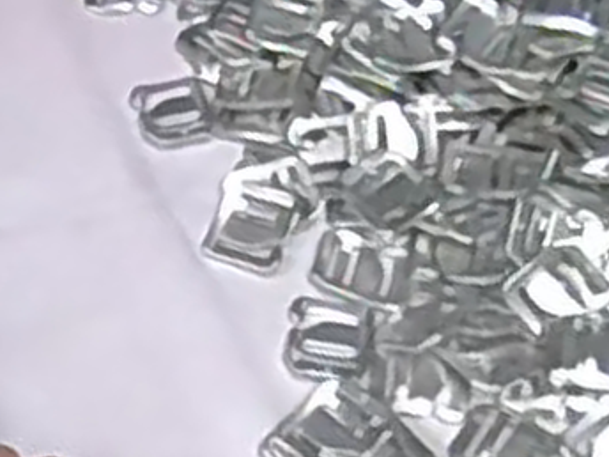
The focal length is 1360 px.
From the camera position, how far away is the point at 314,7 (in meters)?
0.573

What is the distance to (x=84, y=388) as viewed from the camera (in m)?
0.485

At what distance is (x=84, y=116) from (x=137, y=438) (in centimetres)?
14.8

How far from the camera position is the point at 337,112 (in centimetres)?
55.2

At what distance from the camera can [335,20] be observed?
0.570 meters

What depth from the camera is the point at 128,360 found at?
493mm

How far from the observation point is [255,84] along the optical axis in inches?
22.28

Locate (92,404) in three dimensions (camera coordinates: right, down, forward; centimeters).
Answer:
(-7.5, 6.2, 48.2)

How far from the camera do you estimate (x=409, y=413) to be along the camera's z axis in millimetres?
493

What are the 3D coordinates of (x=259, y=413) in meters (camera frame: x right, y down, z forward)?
(-0.016, 0.064, 0.484)

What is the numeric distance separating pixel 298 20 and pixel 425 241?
114 millimetres

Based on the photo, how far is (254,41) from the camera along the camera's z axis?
570 millimetres

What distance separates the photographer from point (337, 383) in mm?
484

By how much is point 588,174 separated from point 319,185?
10.3 centimetres

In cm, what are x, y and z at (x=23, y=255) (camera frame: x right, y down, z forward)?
(-10.7, 1.1, 51.8)
